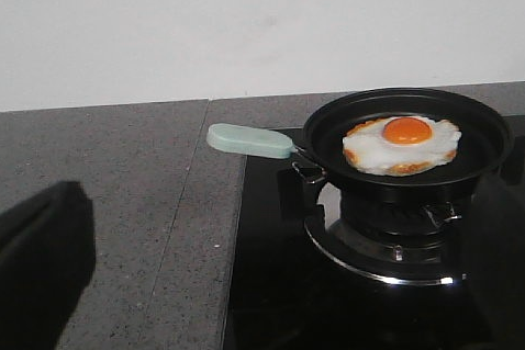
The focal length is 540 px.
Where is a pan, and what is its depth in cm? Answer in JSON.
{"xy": [484, 147], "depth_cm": 44.7}
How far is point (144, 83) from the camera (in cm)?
72.1
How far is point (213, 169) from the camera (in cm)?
57.3
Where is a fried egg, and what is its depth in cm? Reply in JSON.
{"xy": [397, 146], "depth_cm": 44.5}
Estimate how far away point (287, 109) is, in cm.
69.1
